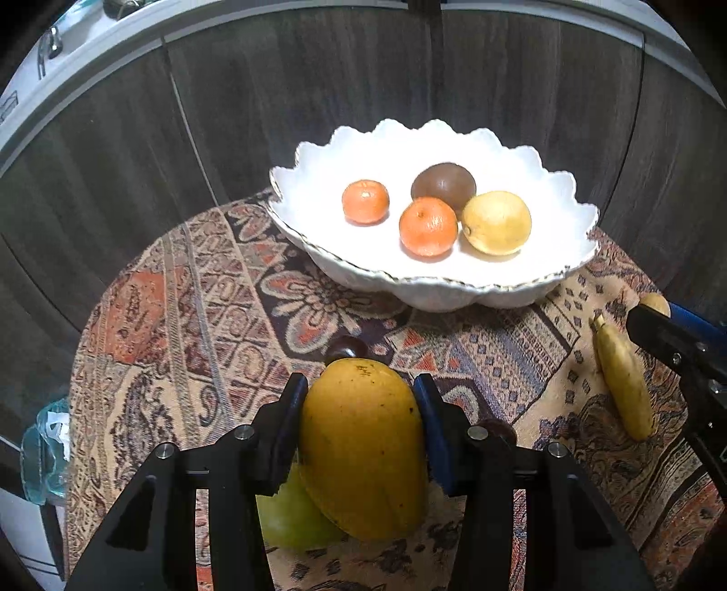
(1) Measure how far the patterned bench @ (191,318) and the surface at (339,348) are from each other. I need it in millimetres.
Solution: 141 mm.
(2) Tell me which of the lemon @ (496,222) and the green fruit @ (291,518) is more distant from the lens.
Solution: The lemon.
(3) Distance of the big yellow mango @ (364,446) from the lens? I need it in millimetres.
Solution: 83 mm.
